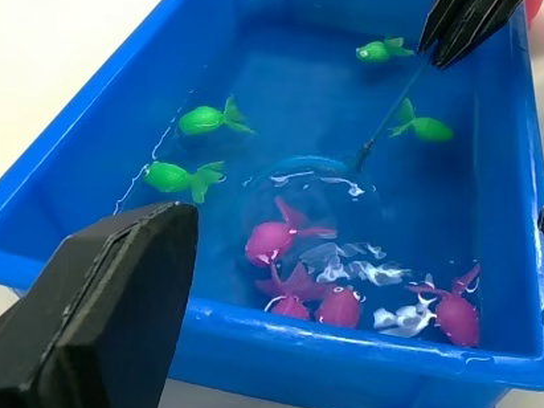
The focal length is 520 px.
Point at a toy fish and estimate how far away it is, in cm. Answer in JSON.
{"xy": [328, 300], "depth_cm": 21.7}
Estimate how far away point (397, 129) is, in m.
0.300
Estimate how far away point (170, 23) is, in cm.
25.5
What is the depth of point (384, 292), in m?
0.225
